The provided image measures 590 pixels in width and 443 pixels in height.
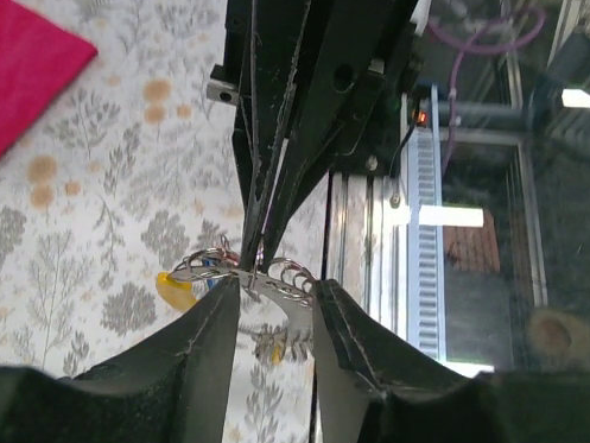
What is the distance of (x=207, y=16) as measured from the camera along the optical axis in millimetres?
682

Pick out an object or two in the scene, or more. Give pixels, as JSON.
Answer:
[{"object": "yellow tag", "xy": [172, 285]}, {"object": "keyring", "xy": [204, 265]}]

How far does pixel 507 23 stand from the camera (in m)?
0.667

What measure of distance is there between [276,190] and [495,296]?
1.326 ft

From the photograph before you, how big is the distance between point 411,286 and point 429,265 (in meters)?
0.033

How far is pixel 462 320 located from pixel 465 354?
3.6 centimetres

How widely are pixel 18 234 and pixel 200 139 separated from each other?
24.8cm

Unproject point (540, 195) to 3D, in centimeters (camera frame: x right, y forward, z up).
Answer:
(29.1, 55.1, 3.1)

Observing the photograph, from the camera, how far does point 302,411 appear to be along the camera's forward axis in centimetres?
45.7

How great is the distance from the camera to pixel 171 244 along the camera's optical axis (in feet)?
1.752

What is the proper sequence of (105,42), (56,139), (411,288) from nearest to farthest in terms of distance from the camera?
(411,288) → (56,139) → (105,42)

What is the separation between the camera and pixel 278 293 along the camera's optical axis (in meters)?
0.202

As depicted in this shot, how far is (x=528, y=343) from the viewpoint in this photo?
1.573ft

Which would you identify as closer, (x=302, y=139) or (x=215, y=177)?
(x=302, y=139)

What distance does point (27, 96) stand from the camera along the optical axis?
0.608 metres

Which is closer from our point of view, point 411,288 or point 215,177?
point 411,288

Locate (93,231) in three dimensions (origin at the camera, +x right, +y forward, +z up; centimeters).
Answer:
(-24.1, 54.3, -1.1)

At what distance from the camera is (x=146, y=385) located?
61 millimetres
